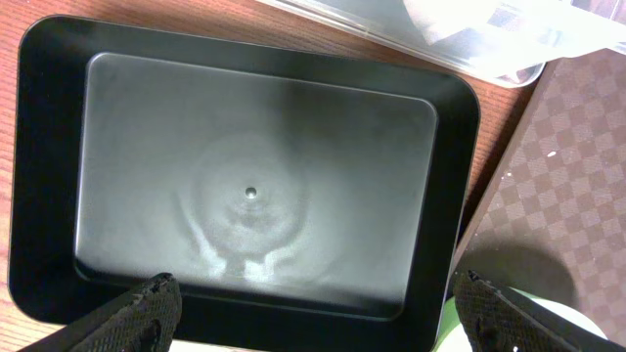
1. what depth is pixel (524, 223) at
Approximately 23.1 centimetres
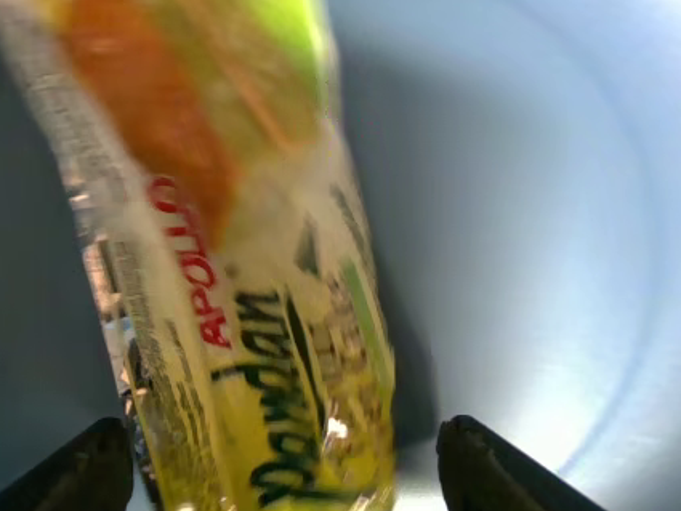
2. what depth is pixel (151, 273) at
Approximately 7.6 centimetres
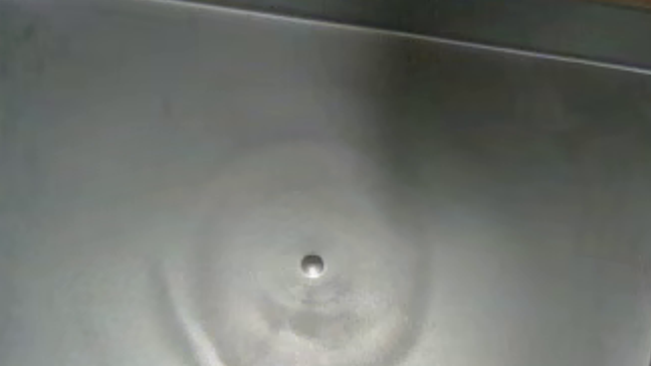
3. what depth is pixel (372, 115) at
Approximately 22.8 centimetres
